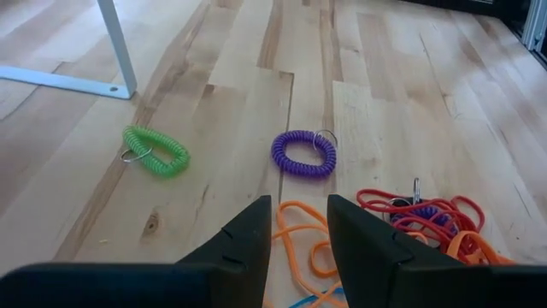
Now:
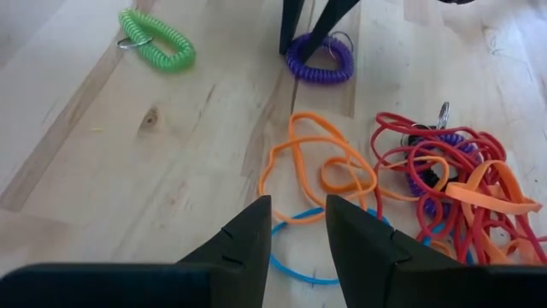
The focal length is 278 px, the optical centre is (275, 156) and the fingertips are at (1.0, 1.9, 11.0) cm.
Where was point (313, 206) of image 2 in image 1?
[307, 294]
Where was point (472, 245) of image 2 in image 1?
out of view
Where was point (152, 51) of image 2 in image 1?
[152, 161]
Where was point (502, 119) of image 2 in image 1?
[474, 179]
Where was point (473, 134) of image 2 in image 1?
[446, 204]
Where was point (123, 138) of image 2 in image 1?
[127, 246]
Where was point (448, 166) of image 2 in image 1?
[426, 239]
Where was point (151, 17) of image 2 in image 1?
[151, 129]
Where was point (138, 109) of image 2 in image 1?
[141, 216]
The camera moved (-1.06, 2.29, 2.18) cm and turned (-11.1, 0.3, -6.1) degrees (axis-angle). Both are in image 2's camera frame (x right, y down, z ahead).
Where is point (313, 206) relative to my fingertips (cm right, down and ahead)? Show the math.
Match in image 1: (307, 294)
Lens distortion: small
With the camera's turn undone = (307, 294) rotated by (11.1, -0.3, 6.1) degrees = (292, 234)
Parallax in y = 234 − 206 = 28 px
Pixels from centre = 234 − 156 = 78 px
Depth = (focal length × move down − pixels from centre × move ahead) ÷ parallax = (278 × 2.29 − 78 × 2.18) ÷ 28 = (636.62 − 170.04) ÷ 28 = 466.58 ÷ 28 = 16.7 cm
Right of the camera = (x − centre x) × depth ÷ focal length = (313 − 275) × 16.7 ÷ 278 = 2.3 cm
Down from the camera = (y − centre y) × depth ÷ focal length = (206 − 156) × 16.7 ÷ 278 = 3.0 cm
From the fingertips = (right, down, depth) − fingertips = (2.3, 3.0, 16.7) − (1.0, 1.9, 11.0) = (1.3, 1.1, 5.7) cm
If I closed now, would that point be between the fingertips? no
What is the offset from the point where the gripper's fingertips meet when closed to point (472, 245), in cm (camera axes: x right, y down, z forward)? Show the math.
Match in image 1: out of view, so can't triangulate
Depth ≈ 15.2 cm
Right of the camera = (x − centre x) × depth ÷ focal length = (472 − 275) × 15.2 ÷ 278 = 10.8 cm
Down from the camera = (y − centre y) × depth ÷ focal length = (245 − 156) × 15.2 ÷ 278 = 4.9 cm
From the fingertips = (right, down, depth) − fingertips = (10.8, 4.9, 15.2) − (1.0, 1.9, 11.0) = (9.8, 3.0, 4.2) cm
If I closed now, would that point be between the fingertips? no
